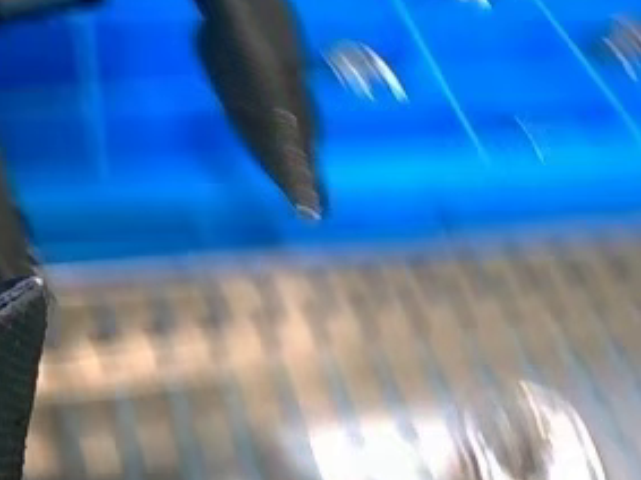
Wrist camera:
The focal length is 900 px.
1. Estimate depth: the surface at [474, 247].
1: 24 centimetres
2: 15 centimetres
1
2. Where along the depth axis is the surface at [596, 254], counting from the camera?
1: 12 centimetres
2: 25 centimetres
2
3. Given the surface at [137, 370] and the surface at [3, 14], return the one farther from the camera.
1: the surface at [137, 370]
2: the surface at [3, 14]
1
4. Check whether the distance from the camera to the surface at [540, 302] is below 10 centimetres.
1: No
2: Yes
1
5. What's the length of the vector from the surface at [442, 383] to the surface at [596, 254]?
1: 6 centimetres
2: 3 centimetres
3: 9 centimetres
1
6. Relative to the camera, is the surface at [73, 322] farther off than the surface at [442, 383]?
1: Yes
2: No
2
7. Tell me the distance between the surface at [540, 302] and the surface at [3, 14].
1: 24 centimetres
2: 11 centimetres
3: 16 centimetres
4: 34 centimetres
3
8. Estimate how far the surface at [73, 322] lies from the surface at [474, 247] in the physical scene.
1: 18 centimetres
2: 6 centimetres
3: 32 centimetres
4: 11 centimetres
4
